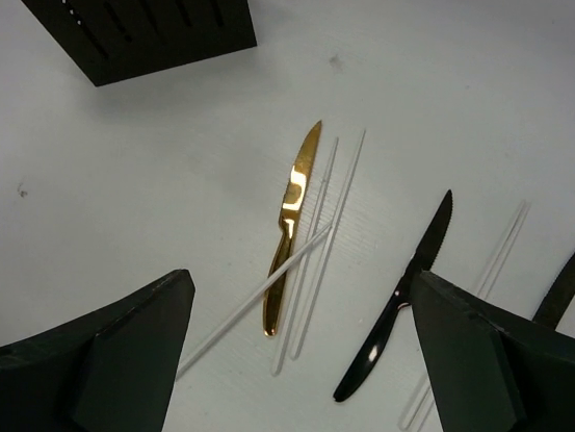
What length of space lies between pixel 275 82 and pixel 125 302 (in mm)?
374

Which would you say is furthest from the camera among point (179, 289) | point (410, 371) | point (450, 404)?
point (410, 371)

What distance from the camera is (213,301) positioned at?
14.54 inches

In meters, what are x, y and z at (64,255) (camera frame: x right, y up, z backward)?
(-0.214, -0.038, -0.397)

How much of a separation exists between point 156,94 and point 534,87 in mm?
400

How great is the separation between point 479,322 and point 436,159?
33.2 cm

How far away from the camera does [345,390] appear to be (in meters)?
0.33

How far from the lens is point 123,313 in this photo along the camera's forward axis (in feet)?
0.33

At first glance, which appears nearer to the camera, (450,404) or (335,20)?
(450,404)

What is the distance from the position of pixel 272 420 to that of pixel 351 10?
17.00 inches

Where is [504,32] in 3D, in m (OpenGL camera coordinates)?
(0.237, 0.200, -0.439)

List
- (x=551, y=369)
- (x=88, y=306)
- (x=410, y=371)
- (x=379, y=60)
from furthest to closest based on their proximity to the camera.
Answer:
1. (x=379, y=60)
2. (x=88, y=306)
3. (x=410, y=371)
4. (x=551, y=369)

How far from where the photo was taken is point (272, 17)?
0.47 meters

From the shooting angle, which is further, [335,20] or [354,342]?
[335,20]

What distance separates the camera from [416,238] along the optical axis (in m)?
0.37

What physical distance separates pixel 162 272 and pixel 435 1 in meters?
0.42

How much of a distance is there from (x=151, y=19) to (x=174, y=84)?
0.239ft

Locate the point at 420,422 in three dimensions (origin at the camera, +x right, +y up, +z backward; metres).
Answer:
(0.107, -0.165, -0.321)

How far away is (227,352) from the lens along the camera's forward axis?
1.159 ft

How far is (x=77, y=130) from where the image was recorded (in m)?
0.44

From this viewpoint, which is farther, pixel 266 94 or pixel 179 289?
pixel 266 94

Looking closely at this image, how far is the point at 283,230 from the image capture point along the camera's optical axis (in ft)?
1.26

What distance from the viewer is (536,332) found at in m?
0.08
